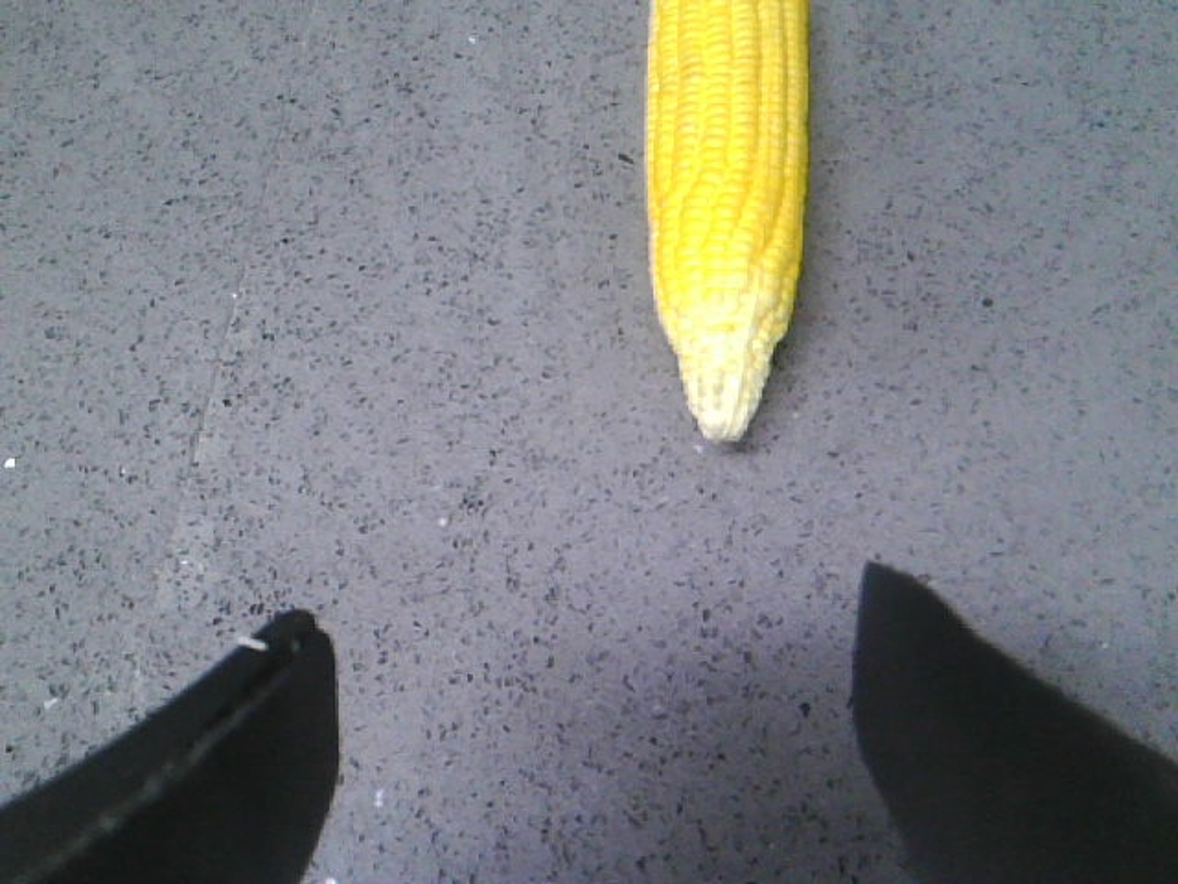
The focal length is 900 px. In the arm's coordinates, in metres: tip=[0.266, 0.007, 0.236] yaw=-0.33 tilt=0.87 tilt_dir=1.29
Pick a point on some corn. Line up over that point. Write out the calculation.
Corn: at (726, 63)
Spot straight below the gripper: (633, 794)
Error right in the picture ~ 0.037 m
Error up in the picture ~ 0.195 m
Picture right, in the arm's axes = (cos(yaw), sin(yaw)) = (cos(-0.33), sin(-0.33)) = (0.946, -0.324)
Picture up, in the arm's axes = (-sin(yaw), cos(yaw)) = (0.324, 0.946)
Move = error right * picture right + error up * picture up = 0.037 * (0.946, -0.324) + 0.195 * (0.324, 0.946) = (0.098, 0.172) m
New position = tip + move = (0.266, 0.007) + (0.098, 0.172) = (0.364, 0.179) m
Length of the move = sqrt(0.098**2 + 0.172**2) = 0.198 m
Already lined up (within 0.02 m)? 0.198 >= 0.02, so no
